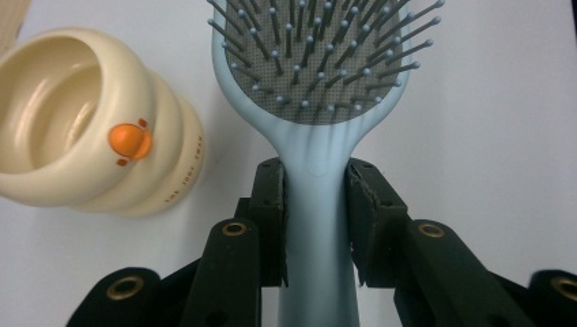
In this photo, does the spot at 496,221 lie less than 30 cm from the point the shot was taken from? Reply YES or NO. YES
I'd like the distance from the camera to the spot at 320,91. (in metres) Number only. 0.084
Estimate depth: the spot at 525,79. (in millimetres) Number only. 208
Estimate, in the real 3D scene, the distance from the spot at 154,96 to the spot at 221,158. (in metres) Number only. 0.075
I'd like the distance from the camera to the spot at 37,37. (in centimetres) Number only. 16.1
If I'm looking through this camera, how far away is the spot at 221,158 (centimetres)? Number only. 23.1
